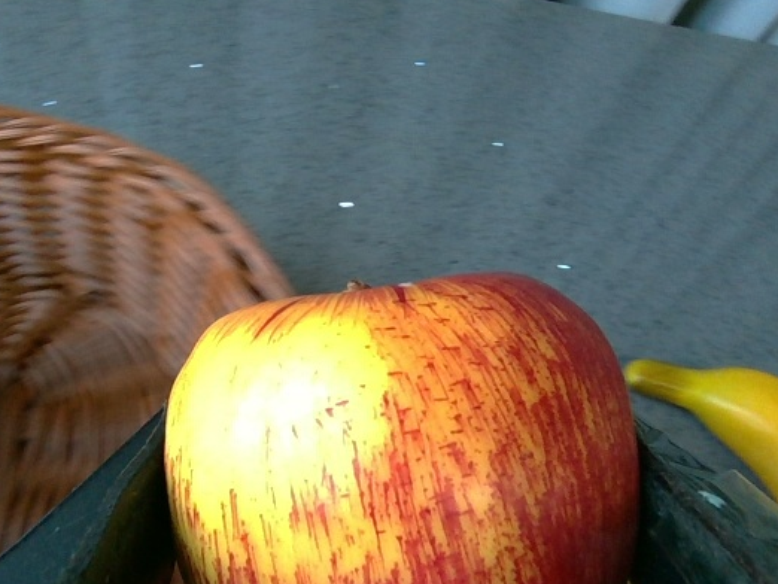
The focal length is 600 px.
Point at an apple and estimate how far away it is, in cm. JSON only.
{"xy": [401, 461], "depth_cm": 6.4}
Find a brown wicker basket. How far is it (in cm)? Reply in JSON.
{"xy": [46, 262], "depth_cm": 23.4}
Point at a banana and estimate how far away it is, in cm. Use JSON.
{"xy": [759, 414], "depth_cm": 24.4}
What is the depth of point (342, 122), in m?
0.34
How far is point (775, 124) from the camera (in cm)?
42.2
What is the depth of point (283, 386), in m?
0.07
